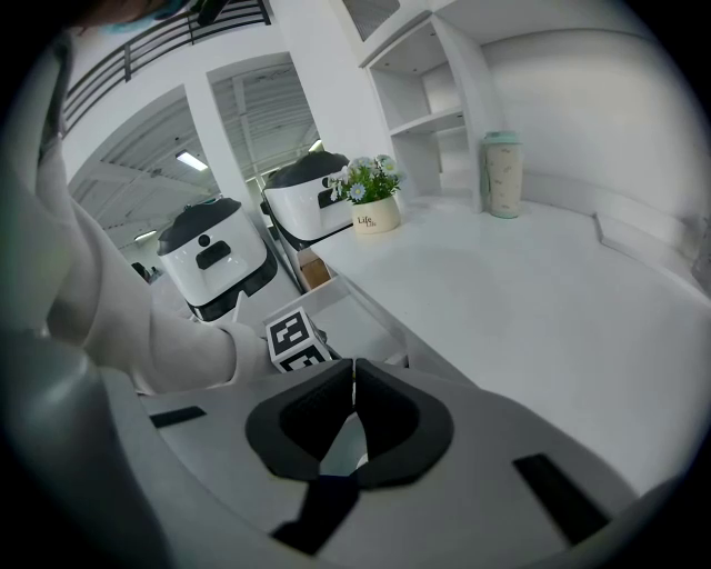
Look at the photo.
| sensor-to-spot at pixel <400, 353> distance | 267 mm. |
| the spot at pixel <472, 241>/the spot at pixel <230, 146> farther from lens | The spot at pixel <230, 146>. |
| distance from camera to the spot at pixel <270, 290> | 853 mm. |
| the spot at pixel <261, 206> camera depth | 1010 mm. |
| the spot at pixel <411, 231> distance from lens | 358 mm. |
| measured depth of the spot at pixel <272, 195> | 775 mm. |
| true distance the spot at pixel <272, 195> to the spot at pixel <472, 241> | 910 mm. |
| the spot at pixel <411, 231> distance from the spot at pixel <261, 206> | 1089 mm. |
